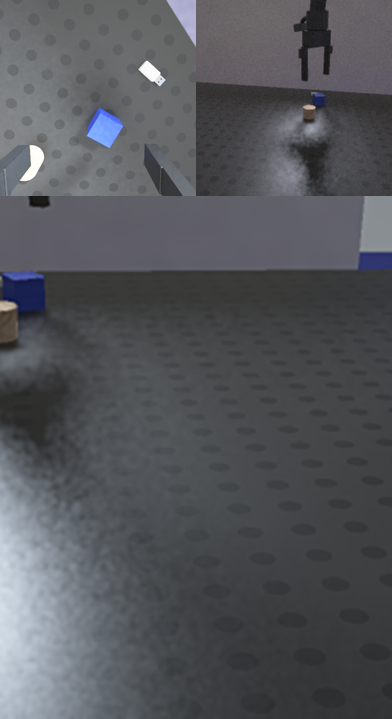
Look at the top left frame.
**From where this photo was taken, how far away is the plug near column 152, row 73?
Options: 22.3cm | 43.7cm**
22.3cm

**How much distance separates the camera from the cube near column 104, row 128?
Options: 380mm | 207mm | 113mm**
207mm

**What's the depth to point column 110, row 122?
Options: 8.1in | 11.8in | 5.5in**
8.1in

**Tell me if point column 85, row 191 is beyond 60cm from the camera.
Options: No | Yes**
No

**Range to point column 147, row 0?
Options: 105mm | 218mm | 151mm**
218mm

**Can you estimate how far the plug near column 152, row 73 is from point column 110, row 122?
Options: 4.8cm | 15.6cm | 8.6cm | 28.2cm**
8.6cm

